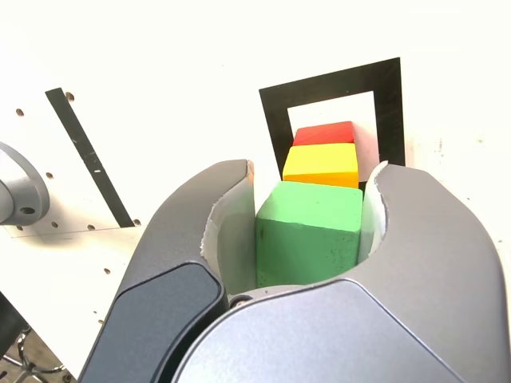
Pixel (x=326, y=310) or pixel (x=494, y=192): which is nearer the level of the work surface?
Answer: pixel (x=494, y=192)
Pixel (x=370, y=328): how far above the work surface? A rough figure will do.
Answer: about 0.20m
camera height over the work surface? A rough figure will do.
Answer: about 0.23m
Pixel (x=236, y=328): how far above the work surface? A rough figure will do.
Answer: about 0.20m
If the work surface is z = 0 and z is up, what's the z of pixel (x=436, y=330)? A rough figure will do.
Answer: about 0.20m
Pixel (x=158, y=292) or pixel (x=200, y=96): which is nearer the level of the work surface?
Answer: pixel (x=200, y=96)
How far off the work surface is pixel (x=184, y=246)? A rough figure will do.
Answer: about 0.18m
